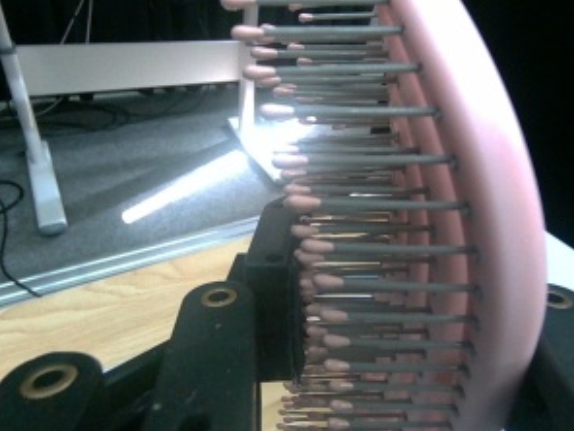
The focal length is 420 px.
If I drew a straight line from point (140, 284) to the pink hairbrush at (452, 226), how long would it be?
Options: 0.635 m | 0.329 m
0.329 m
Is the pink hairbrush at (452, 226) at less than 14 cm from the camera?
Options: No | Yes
Yes
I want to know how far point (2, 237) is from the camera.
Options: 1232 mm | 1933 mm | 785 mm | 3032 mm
1232 mm
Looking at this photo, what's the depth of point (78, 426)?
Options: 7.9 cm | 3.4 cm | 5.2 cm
5.2 cm
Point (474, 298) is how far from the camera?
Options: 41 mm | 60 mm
60 mm
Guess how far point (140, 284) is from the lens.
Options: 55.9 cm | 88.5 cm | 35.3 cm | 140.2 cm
35.3 cm
